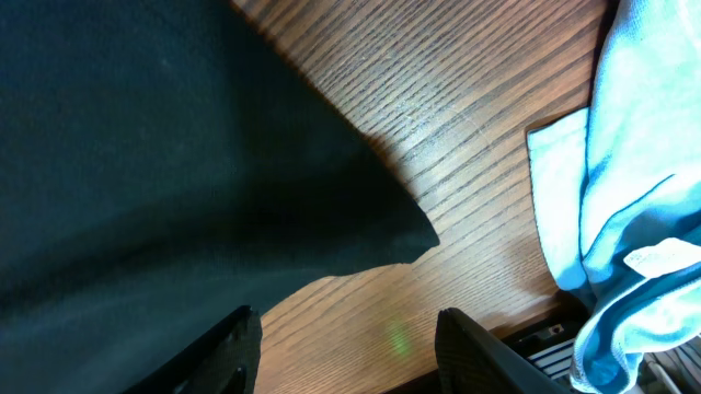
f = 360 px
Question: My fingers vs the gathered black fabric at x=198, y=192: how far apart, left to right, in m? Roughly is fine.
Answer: Left 0.06 meters

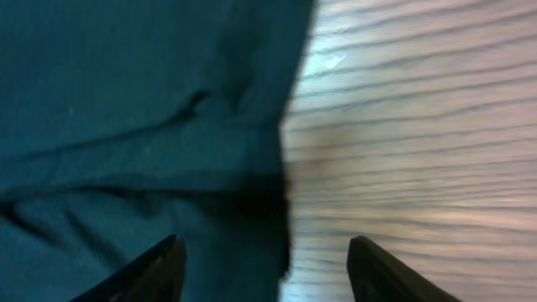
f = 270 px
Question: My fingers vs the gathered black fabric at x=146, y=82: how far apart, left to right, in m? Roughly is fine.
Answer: Left 0.07 meters

